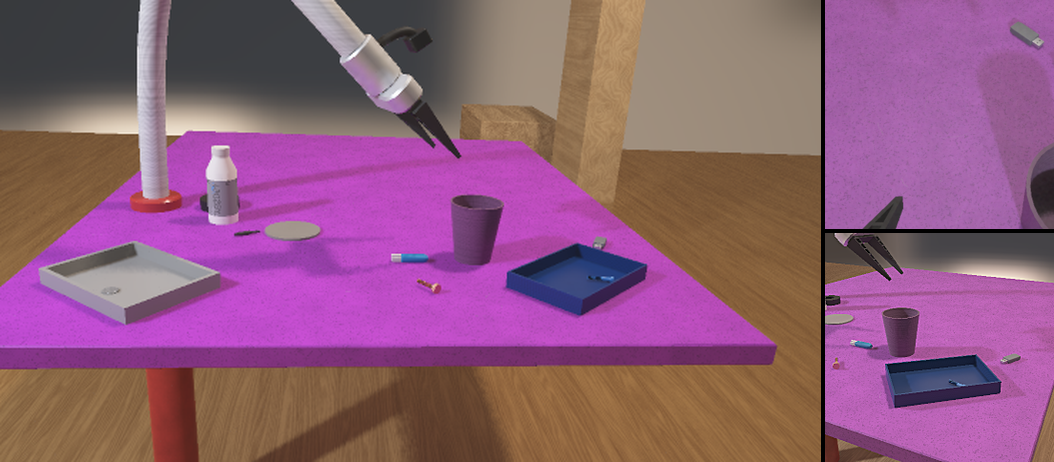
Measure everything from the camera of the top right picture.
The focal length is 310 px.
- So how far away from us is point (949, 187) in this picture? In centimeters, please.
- Approximately 32.3 centimeters.
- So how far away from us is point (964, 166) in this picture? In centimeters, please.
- Approximately 33.3 centimeters.
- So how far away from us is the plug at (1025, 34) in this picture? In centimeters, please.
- Approximately 41.4 centimeters.
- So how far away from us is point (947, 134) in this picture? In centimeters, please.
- Approximately 35.4 centimeters.
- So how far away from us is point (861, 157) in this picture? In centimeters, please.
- Approximately 34.5 centimeters.
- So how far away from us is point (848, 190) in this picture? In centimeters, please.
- Approximately 32.8 centimeters.
